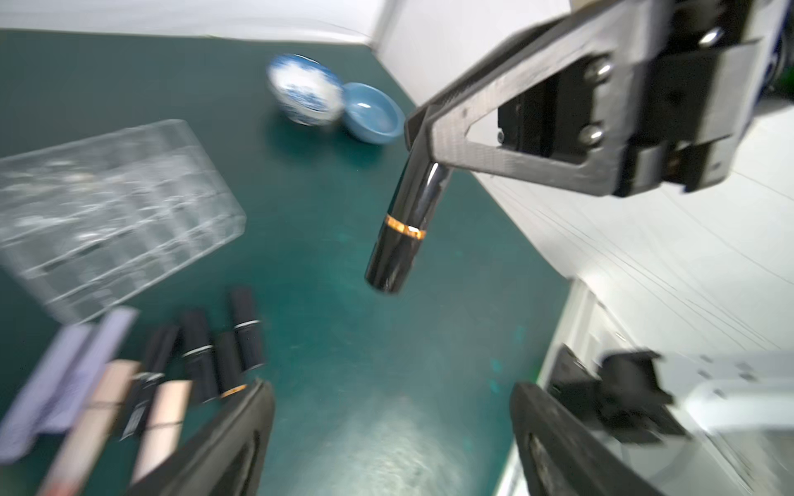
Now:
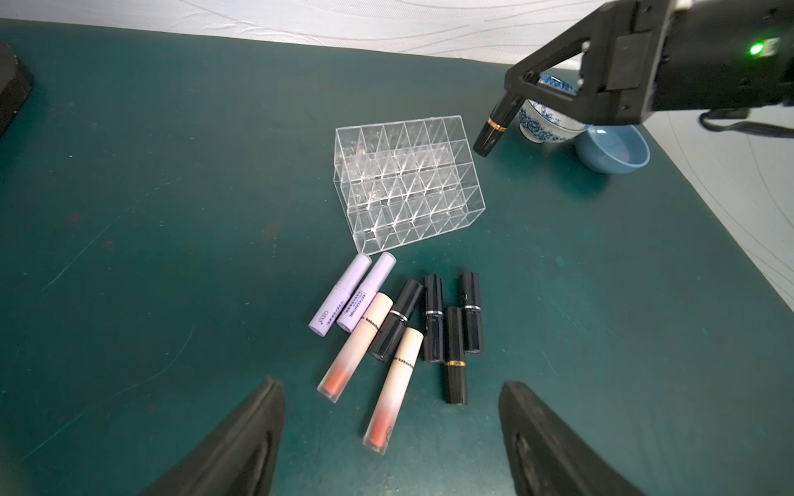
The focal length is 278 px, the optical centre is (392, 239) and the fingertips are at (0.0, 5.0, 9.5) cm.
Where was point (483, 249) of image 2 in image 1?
[259, 255]
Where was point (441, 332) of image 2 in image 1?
[209, 367]
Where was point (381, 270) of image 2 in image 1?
[111, 333]
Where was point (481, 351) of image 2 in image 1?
[265, 362]
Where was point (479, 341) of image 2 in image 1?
[258, 355]
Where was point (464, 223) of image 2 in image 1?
[233, 232]
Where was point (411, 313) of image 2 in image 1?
[167, 364]
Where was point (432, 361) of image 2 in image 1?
[206, 401]
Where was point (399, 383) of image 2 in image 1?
[154, 451]
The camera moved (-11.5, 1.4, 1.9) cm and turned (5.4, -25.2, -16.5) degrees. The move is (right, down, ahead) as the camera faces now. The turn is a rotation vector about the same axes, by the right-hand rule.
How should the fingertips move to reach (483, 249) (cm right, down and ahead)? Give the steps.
In image 1: (259, 255)
Lens distortion: small
Without the rotation = (259, 255) rotated by (-5.4, 25.2, 16.5) degrees = (386, 260)
Disparity in x = 386 - 483 = -97 px
Pixels from centre = 386 - 392 = -6 px
Depth = (focal length × move right - pixels from centre × move ahead) / disparity = (278 × (-11.5) - (-6) × 1.9) / (-97) = (-3197 - (-11.4)) / (-97) = -3185.6 / (-97) = 32.8 cm
Right of the camera = (x - centre x) × depth / focal length = (483 - 392) × 32.8 / 278 = 10.7 cm
Down from the camera = (y - centre y) × depth / focal length = (249 - 239) × 32.8 / 278 = 1.2 cm
From the fingertips = (right, down, depth) - fingertips = (10.7, 1.2, 32.8) - (0.0, 5.0, 9.5) = (10.7, -3.8, 23.3) cm
If I closed now, would that point be between the fingertips? no
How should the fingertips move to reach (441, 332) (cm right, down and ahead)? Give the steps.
In image 1: (209, 367)
Lens distortion: small
Without the rotation = (209, 367) rotated by (-5.4, 25.2, 16.5) degrees = (321, 340)
Disparity in x = 321 - 441 = -120 px
Pixels from centre = 321 - 392 = -71 px
Depth = (focal length × move right - pixels from centre × move ahead) / disparity = (278 × (-11.5) - (-71) × 1.9) / (-120) = (-3197 - (-134.9)) / (-120) = -3062.1 / (-120) = 25.5 cm
Right of the camera ≈ 4.5 cm
Down from the camera ≈ 7.9 cm
From the fingertips = (right, down, depth) - fingertips = (4.5, 7.9, 25.5) - (0.0, 5.0, 9.5) = (4.5, 2.9, 16.0) cm
If I closed now, would that point be between the fingertips? no
